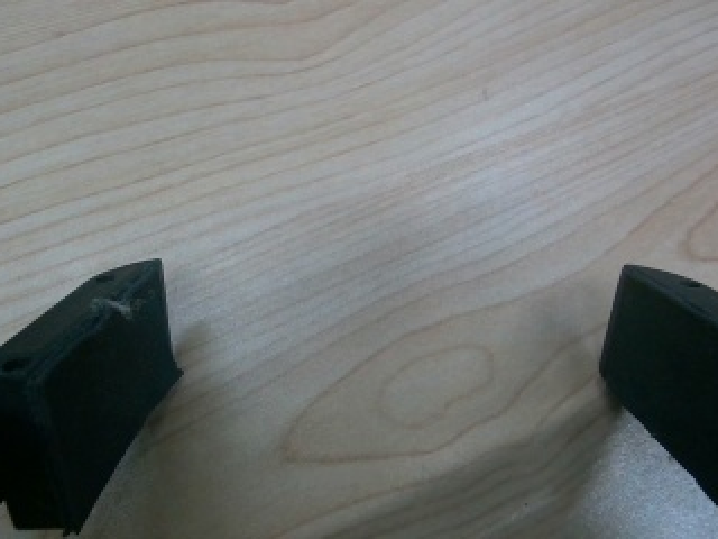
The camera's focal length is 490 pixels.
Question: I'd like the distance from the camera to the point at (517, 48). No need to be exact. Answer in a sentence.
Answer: Its depth is about 139 mm.

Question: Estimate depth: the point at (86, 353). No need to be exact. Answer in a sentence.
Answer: The camera is 65 mm from the point at (86, 353).

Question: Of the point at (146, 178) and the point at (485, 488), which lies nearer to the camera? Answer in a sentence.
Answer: The point at (485, 488) is in front.

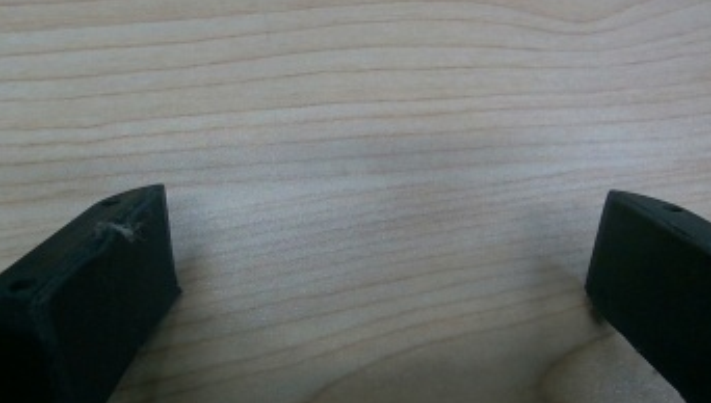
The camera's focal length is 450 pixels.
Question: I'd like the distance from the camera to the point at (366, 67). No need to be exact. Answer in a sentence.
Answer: Its depth is about 123 mm.

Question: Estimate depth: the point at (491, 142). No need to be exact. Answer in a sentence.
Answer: The camera is 114 mm from the point at (491, 142).

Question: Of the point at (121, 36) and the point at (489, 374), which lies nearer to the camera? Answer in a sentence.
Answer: The point at (489, 374) is in front.

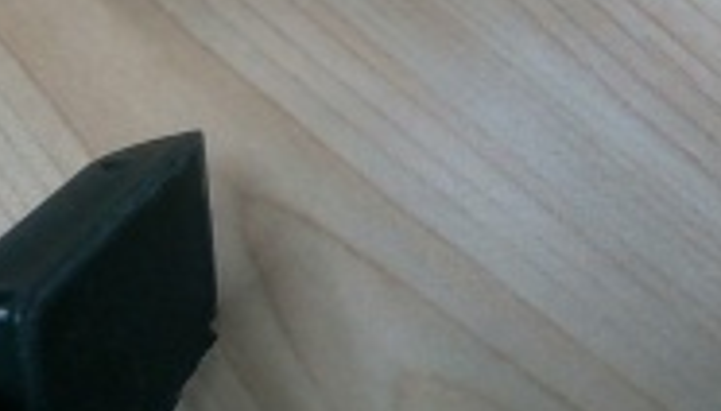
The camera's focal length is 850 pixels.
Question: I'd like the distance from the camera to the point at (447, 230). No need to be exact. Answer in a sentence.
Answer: Its depth is about 106 mm.

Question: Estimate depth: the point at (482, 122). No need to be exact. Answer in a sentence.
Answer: The camera is 112 mm from the point at (482, 122).

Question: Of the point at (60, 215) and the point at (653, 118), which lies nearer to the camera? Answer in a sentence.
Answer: The point at (60, 215) is in front.

